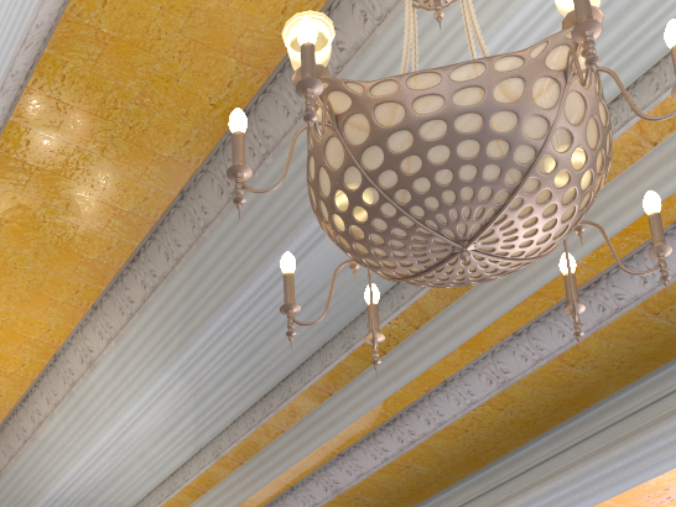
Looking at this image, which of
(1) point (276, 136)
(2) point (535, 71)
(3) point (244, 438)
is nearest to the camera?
(2) point (535, 71)

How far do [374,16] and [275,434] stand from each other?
2225 millimetres

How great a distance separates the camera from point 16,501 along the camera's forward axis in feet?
23.6

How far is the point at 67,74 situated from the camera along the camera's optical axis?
15.7ft

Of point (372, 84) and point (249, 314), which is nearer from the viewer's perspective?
point (372, 84)

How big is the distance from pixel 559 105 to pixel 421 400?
2.81 m

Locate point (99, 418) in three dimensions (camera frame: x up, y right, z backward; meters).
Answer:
(-0.96, -1.43, -6.27)

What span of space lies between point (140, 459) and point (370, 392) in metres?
2.04

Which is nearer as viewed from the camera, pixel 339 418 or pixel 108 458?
pixel 339 418

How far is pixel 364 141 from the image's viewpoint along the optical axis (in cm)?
239

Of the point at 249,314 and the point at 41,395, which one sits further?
the point at 41,395

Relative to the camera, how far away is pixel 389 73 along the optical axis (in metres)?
4.44

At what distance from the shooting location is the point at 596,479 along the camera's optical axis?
4486 millimetres

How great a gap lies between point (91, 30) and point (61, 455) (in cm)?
307

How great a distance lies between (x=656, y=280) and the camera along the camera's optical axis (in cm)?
425

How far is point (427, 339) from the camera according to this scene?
15.9 feet

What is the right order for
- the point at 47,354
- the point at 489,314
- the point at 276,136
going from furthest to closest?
the point at 47,354 > the point at 276,136 > the point at 489,314

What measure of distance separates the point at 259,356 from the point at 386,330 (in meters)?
0.91

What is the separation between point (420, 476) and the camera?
5.47 meters

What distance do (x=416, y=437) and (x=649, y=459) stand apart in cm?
120

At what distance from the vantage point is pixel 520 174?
2389mm

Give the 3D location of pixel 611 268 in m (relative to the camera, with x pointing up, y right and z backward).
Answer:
(-0.08, 1.04, -4.30)

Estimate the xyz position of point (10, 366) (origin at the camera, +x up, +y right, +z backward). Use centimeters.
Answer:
(-68, -204, -654)
